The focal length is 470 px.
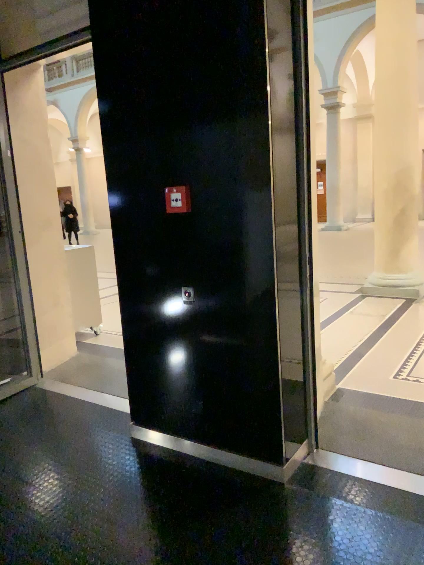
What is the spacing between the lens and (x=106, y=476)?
2584mm

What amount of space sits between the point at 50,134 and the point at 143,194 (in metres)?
2.19

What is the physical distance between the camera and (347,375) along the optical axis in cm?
370

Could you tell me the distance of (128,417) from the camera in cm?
315

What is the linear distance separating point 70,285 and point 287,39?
3.47 metres

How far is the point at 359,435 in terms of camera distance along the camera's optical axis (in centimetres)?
280

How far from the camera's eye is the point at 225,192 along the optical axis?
7.56 feet

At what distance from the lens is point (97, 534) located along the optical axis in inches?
85.8

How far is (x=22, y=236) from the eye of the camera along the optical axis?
385 centimetres

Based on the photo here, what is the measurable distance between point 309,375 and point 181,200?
52.1 inches

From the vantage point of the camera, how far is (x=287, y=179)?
2.32 meters

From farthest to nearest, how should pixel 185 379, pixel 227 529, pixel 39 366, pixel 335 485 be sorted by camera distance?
pixel 39 366 → pixel 185 379 → pixel 335 485 → pixel 227 529

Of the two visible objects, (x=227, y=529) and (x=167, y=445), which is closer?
(x=227, y=529)

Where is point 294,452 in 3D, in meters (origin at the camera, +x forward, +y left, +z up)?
(2.55, -0.45, -0.95)

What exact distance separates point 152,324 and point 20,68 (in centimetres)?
241

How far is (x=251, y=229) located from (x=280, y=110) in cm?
59

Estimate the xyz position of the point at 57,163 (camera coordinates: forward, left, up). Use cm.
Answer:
(441, 144, 106)

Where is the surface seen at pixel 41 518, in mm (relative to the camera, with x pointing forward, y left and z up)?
(2318, 831, -1192)

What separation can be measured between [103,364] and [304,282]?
2.32 metres

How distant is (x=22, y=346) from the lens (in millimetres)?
3934

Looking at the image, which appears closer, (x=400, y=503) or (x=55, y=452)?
(x=400, y=503)

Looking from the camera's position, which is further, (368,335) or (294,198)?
(368,335)

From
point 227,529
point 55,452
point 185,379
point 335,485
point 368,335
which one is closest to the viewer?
point 227,529
